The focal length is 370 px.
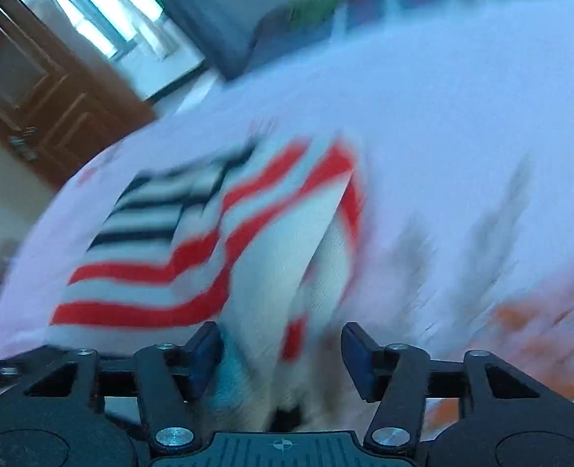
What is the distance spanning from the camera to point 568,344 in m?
0.090

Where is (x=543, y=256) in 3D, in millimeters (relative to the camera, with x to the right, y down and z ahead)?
(93, 8, 109)

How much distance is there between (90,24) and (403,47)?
3.943m

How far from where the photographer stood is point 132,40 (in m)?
3.170

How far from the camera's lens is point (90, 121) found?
186.3cm

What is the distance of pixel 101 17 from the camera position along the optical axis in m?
2.932

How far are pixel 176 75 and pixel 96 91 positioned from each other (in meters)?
1.507

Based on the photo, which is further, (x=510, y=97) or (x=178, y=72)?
(x=178, y=72)

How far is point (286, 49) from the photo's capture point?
1134mm

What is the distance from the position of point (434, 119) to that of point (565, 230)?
0.328 feet

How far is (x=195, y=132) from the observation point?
35.2cm

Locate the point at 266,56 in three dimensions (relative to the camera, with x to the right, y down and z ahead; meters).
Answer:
(-0.073, -0.627, 1.189)

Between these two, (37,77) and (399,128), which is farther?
(37,77)

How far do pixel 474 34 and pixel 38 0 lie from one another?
2496 mm

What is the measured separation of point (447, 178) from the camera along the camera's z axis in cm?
15.5

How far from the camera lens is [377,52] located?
0.866ft

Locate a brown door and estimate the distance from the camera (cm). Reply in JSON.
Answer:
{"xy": [17, 83], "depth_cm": 148.6}

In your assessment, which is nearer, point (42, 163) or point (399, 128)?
point (399, 128)
